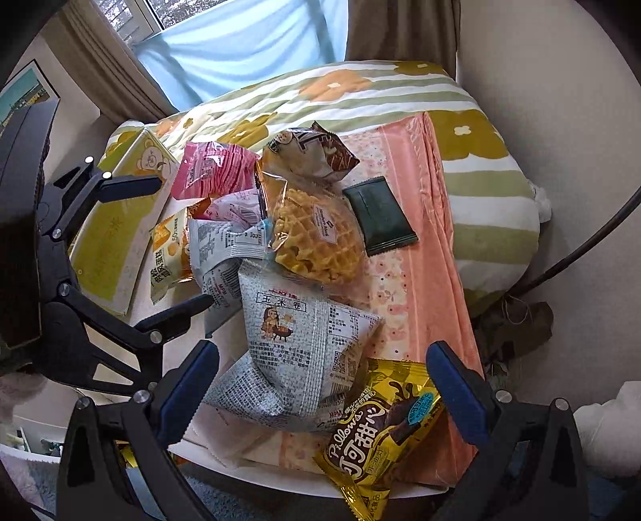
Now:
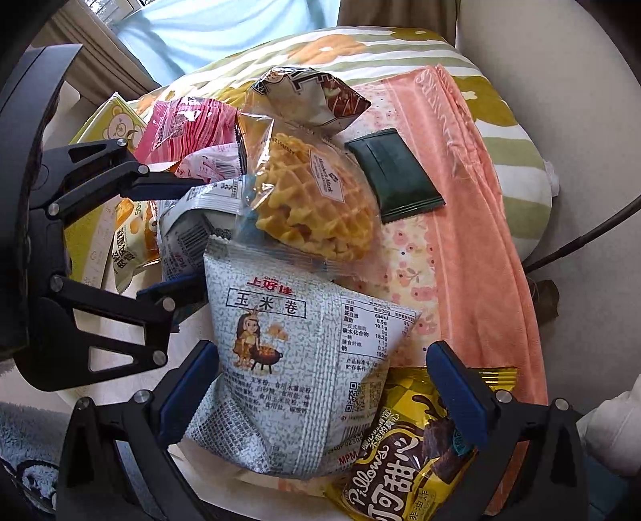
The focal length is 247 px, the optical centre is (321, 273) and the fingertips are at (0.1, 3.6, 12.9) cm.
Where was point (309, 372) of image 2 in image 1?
[309, 343]
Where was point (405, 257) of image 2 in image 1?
[384, 282]
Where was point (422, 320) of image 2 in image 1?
[394, 329]
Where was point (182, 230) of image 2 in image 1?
[224, 269]
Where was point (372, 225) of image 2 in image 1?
[358, 259]
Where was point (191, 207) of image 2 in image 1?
[230, 255]
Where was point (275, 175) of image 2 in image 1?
[288, 225]
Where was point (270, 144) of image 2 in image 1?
[284, 202]
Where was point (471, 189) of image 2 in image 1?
[430, 230]
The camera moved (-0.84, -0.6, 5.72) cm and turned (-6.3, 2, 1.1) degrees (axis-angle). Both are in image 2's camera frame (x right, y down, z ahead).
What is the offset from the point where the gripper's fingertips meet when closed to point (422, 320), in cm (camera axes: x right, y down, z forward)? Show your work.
In image 1: (394, 329)
Lens distortion: small
With the camera's turn undone = (394, 329) rotated by (6.3, -2, -1.1) degrees = (384, 299)
Parallax in x = 384 - 422 = -38 px
Pixels from centre = 384 - 321 = 63 px
Depth = (focal length * move right - pixels from centre * move ahead) / parallax = (247 * (-0.84) - 63 * 5.72) / (-38) = (-207.48 - 360.36) / (-38) = -567.84 / (-38) = 14.9 cm
Right of the camera ≈ 6.6 cm
Down from the camera ≈ 3.1 cm
Offset = (right, down, depth) - fingertips = (6.6, 3.1, 14.9) - (0.1, 3.6, 12.9) = (6.5, -0.5, 2.0) cm
If I closed now, would that point be between the fingertips? no
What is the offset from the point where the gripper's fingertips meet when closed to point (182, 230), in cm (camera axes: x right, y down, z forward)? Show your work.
In image 1: (224, 269)
Lens distortion: too large to triangulate
Depth by eye ≈ 11.7 cm
Right of the camera ≈ -7.6 cm
Down from the camera ≈ -2.3 cm
Offset = (right, down, depth) - fingertips = (-7.6, -2.3, 11.7) - (0.1, 3.6, 12.9) = (-7.7, -5.9, -1.2) cm
If I closed now, would that point be between the fingertips? no
